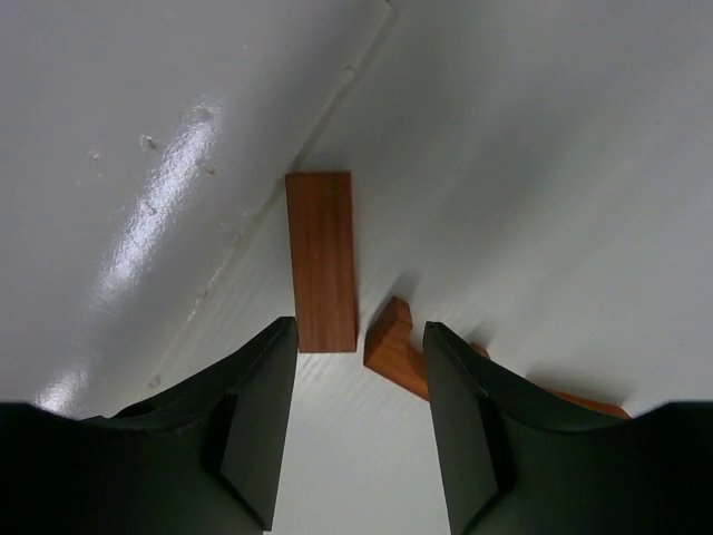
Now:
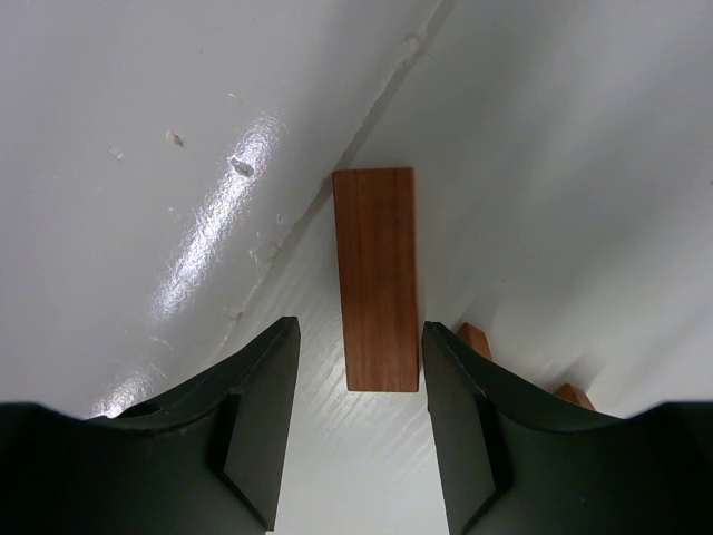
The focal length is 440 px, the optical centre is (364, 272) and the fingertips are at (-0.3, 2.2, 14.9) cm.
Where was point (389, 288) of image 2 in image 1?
[332, 268]
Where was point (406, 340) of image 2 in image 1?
[346, 309]
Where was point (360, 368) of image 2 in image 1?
[309, 334]
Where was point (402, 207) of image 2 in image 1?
[342, 203]
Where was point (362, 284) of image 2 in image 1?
[310, 266]
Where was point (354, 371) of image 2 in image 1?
[305, 337]
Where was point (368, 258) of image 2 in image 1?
[314, 244]
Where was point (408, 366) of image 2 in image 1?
[347, 330]
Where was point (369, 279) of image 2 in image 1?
[315, 261]
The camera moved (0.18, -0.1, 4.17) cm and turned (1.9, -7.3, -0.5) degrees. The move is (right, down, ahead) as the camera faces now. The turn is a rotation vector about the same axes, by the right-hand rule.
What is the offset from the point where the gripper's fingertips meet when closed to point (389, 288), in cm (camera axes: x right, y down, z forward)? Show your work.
In image 1: (332, 268)
Lens distortion: small
Without the rotation = (332, 268) rotated by (-1.9, 7.3, 0.5) degrees = (388, 283)
Parallax in y = 283 - 288 = -5 px, too small to triangulate
Depth: about 16.6 cm
Right of the camera = (x - centre x) * depth / focal length = (389 - 364) * 16.6 / 440 = 0.9 cm
Down from the camera = (y - centre y) * depth / focal length = (288 - 272) * 16.6 / 440 = 0.6 cm
Offset = (right, down, depth) - fingertips = (0.9, 0.6, 16.6) - (-0.3, 2.2, 14.9) = (1.2, -1.6, 1.7) cm
Between the fingers? no
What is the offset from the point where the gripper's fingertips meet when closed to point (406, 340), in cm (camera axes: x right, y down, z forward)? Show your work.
In image 1: (346, 309)
Lens distortion: small
Without the rotation = (346, 309) rotated by (-1.9, 7.3, 0.5) degrees = (402, 324)
Parallax in y = 324 - 340 = -16 px
Pixels from centre = 324 - 272 = 52 px
Depth = (focal length * move down - pixels from centre * move ahead) / parallax = (440 * (-0.1) - 52 * 4.17) / (-16) = (-44 - 216.84) / (-16) = -260.84 / (-16) = 16.3 cm
Right of the camera = (x - centre x) * depth / focal length = (406 - 364) * 16.3 / 440 = 1.6 cm
Down from the camera = (y - centre y) * depth / focal length = (340 - 272) * 16.3 / 440 = 2.5 cm
Offset = (right, down, depth) - fingertips = (1.6, 2.5, 16.3) - (-0.3, 2.2, 14.9) = (1.9, 0.3, 1.4) cm
Between the fingers? maybe
